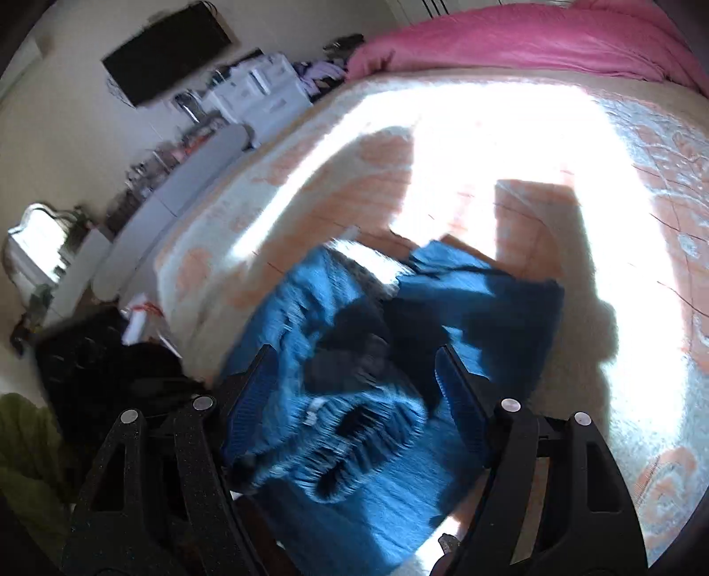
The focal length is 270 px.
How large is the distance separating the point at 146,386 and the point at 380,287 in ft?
0.635

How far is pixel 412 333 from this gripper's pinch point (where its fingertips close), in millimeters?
46

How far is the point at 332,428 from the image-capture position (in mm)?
122

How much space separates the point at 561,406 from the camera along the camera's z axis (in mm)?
105

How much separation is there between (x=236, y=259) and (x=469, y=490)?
369 mm

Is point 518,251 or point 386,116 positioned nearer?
point 518,251

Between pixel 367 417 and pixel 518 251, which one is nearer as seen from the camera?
pixel 367 417

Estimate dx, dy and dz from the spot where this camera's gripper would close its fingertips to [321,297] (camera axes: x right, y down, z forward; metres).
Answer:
(-0.022, -0.028, 0.047)

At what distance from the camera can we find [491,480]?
0.150ft

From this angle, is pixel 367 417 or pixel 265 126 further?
pixel 265 126

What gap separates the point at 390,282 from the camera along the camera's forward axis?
0.180m

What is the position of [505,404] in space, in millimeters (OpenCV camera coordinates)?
(47, 37, 70)

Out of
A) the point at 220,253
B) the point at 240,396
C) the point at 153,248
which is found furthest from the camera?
the point at 153,248

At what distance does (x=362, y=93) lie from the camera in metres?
0.629

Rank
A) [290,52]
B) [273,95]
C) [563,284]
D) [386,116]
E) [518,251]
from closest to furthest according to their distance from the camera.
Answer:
1. [563,284]
2. [518,251]
3. [386,116]
4. [273,95]
5. [290,52]

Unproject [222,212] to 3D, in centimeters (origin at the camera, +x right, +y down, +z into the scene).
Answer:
(-28.2, -15.3, 51.8)

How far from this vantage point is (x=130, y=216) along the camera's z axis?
114.1 centimetres

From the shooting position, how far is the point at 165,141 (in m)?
1.206

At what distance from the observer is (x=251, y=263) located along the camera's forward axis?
330mm

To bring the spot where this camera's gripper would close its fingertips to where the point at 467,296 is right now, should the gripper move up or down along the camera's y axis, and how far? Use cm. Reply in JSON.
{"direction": "up", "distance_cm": 2.9}

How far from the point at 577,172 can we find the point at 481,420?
26.4 cm

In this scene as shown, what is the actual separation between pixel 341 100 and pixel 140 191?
4.211 feet

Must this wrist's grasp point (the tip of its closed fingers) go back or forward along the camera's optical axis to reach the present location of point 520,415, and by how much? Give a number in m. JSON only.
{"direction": "back", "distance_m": 0.065}

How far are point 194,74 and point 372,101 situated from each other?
155.2cm

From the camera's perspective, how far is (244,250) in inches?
14.31

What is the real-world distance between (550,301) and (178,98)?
198.8 cm

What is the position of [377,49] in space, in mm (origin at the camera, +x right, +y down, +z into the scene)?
(75, -778, 657)
